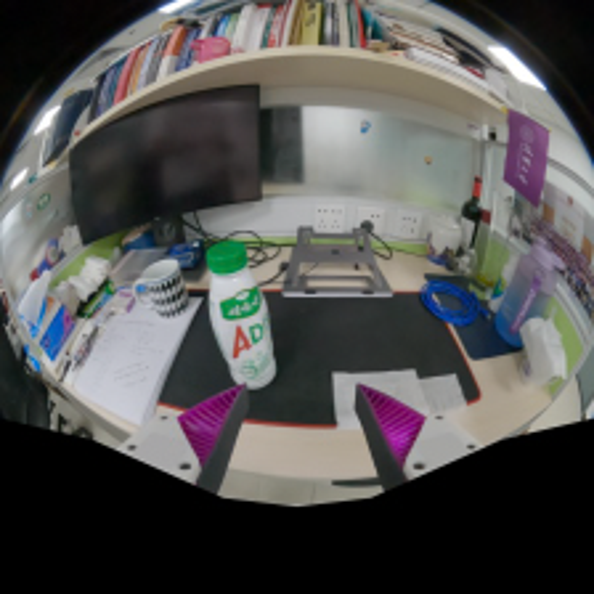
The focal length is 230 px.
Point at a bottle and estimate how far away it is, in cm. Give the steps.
Position in the image: (242, 314)
Endpoints: (210, 320), (265, 311)
Size in the image = √((265 − 210)² + (320 − 311)²) = 56 px
Physical size ≈ 6.0 cm
Depth = focal length × physical size / size in the image = 230 × 6.0 / 56 = 24.6 cm
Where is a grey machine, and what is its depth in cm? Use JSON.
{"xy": [335, 255], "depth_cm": 53.5}
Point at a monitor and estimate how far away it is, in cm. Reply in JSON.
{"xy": [165, 165], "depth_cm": 42.2}
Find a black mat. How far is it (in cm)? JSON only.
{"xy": [346, 351], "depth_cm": 36.1}
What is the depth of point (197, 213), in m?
0.622
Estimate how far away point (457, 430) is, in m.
0.069
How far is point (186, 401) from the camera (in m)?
0.283
